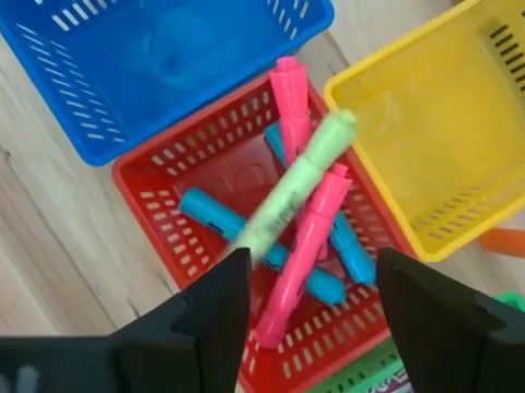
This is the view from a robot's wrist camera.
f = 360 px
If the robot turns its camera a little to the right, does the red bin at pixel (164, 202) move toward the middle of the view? No.
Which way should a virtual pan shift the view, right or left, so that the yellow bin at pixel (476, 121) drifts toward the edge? Left.
